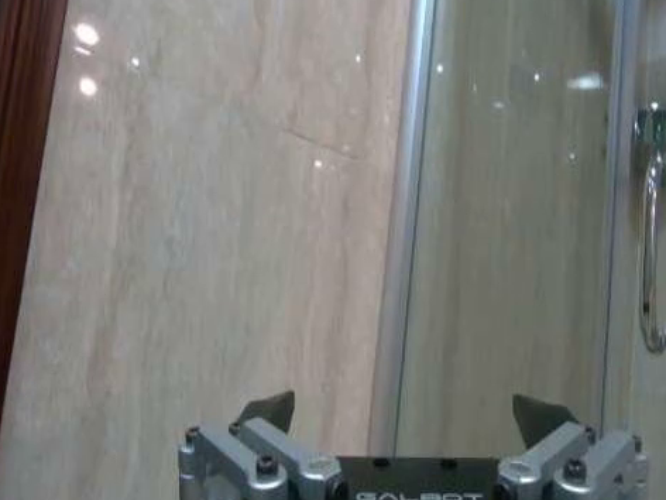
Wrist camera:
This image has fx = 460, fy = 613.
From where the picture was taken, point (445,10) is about 81.6 centimeters away.
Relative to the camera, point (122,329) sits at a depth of 60.8 centimeters.
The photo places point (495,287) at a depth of 61.5 centimeters.
